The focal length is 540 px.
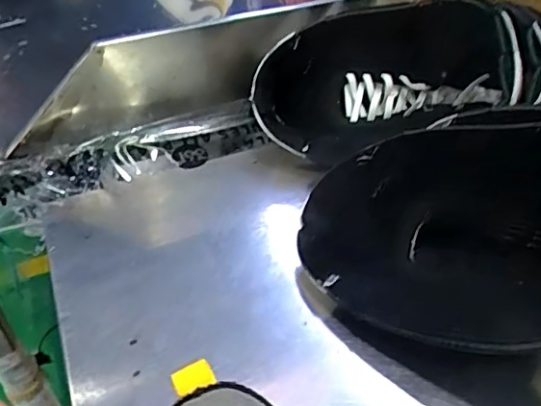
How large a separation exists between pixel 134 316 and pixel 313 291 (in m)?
0.124

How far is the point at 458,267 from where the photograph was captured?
0.368m

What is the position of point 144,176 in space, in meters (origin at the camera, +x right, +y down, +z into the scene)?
(-0.118, -0.025, 0.513)

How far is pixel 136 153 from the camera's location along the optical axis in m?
0.537

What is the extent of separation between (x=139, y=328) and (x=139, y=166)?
204mm

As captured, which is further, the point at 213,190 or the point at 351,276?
the point at 213,190

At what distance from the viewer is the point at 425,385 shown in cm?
31.3

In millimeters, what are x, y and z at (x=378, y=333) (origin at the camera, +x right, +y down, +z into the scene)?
(67, 81, 331)

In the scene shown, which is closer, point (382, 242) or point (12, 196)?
point (382, 242)

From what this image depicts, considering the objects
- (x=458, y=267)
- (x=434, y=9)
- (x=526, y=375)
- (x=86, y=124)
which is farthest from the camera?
(x=86, y=124)

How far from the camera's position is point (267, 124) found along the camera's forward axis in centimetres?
49.0

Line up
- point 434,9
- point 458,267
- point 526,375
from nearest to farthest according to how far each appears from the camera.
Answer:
1. point 526,375
2. point 458,267
3. point 434,9

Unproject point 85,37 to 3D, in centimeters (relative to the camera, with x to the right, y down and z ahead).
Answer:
(-27.4, -24.5, 81.6)

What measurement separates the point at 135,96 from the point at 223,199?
0.133 metres

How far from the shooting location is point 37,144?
505 mm

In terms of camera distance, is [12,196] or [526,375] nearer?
[526,375]

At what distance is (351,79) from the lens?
0.524m

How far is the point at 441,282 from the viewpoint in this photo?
1.168 feet

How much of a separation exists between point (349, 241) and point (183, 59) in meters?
0.252

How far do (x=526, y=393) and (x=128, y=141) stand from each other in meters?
0.405

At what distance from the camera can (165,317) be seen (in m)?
0.374

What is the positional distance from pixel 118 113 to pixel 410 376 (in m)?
0.360

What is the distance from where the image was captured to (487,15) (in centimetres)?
47.2
